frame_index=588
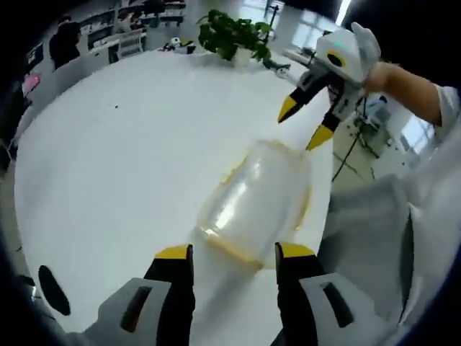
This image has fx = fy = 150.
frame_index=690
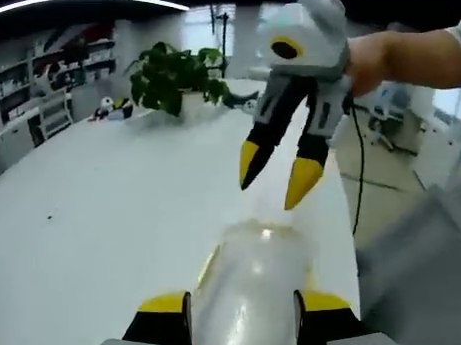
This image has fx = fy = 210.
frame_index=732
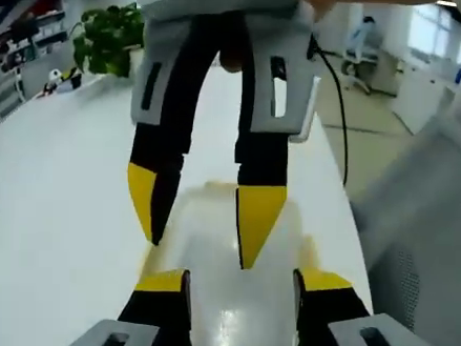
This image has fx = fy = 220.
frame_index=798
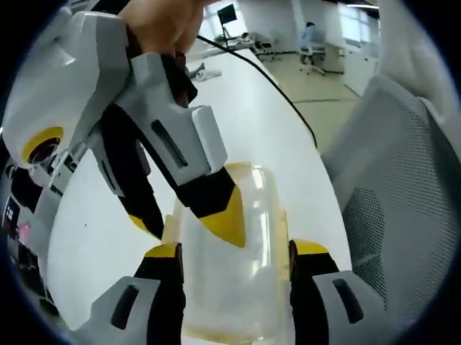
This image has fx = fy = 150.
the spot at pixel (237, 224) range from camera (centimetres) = 9.1
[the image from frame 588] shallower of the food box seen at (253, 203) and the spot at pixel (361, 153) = food box seen at (253, 203)
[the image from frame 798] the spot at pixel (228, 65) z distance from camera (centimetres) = 77.7
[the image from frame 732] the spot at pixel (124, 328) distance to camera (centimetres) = 5.4
